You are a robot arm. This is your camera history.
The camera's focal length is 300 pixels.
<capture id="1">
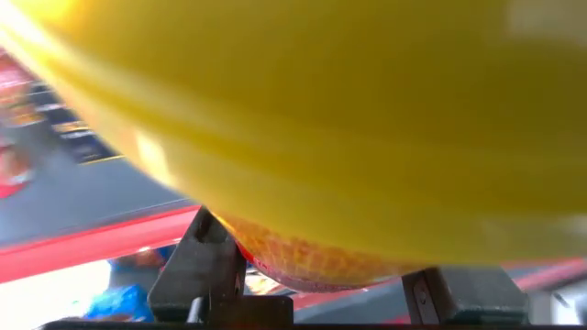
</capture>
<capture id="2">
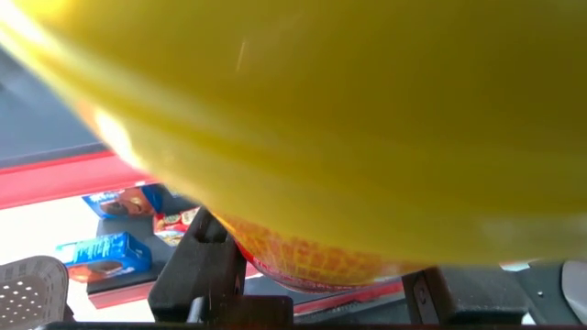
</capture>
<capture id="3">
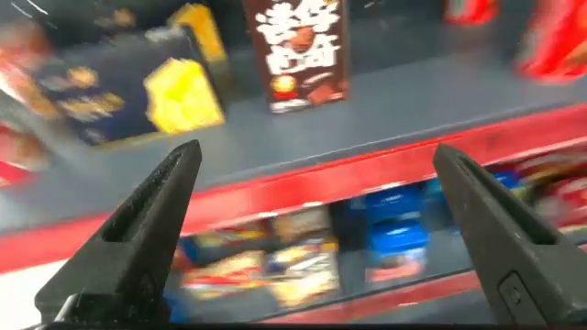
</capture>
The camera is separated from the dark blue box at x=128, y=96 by 12.0 inches.
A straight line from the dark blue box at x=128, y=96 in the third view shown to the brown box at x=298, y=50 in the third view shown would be 7.0 inches long.
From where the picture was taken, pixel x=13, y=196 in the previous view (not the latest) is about 10.9 inches away.
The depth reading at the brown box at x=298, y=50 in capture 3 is 11.5 inches.
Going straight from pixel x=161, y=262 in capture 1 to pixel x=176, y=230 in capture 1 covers 14.2 inches.
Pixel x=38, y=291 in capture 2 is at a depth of 9.9 inches.
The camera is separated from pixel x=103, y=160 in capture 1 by 14.5 inches.
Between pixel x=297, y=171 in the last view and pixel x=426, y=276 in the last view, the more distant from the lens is pixel x=426, y=276 in the last view.
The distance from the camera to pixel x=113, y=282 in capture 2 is 21.7 inches.
